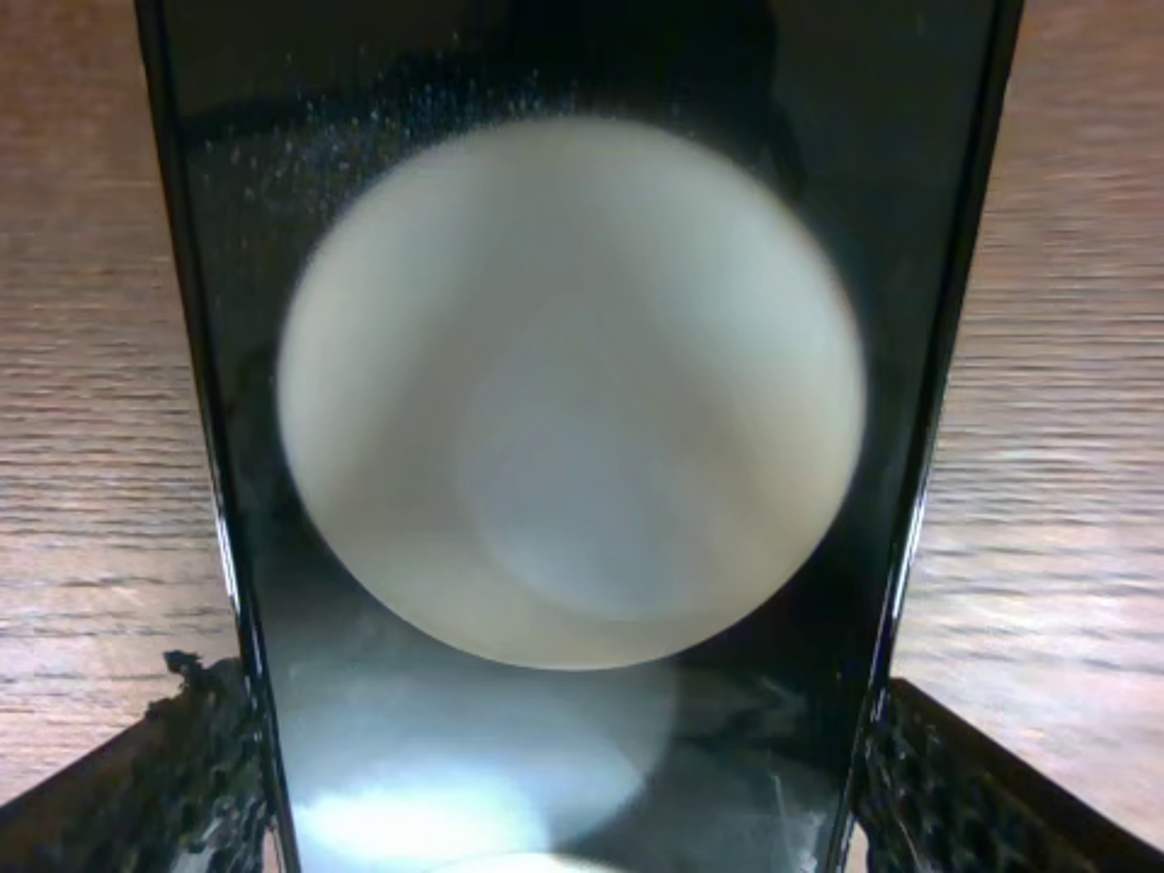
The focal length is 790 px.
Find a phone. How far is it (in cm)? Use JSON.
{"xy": [660, 765], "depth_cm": 9.2}
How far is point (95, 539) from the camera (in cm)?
13.3
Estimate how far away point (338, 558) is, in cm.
8.2
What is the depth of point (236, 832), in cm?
8.9
